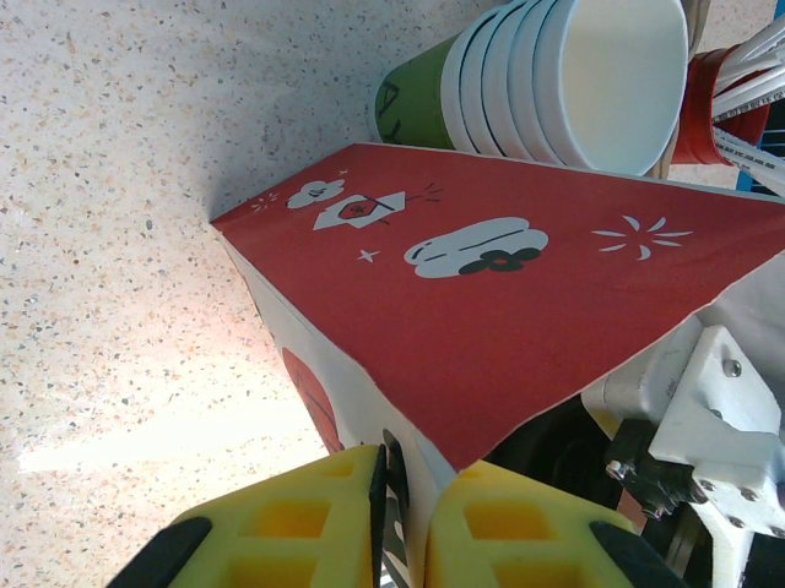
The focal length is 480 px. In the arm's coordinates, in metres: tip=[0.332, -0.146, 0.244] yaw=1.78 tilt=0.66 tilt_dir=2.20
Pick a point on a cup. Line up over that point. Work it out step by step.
Cup: at (608, 55)
Going straight down, the gripper lands at: (398, 468)
Offset right in the picture ~ 0.162 m
Offset up in the picture ~ 0.111 m
Picture right, in the arm's axes = (cos(yaw), sin(yaw)) = (cos(1.78), sin(1.78)) = (-0.208, 0.978)
Picture up, in the arm's axes = (-sin(yaw), cos(yaw)) = (-0.978, -0.208)
Move = offset right * picture right + offset up * picture up = 0.162 * (-0.208, 0.978) + 0.111 * (-0.978, -0.208) = (-0.142, 0.135) m
Goal = tip + move = (0.332, -0.146) + (-0.142, 0.135) = (0.190, -0.011) m
Length of the move = sqrt((-0.142)**2 + 0.135**2) = 0.196 m
Lined up before moving (within 0.02 m)? 0.196 >= 0.02, so no
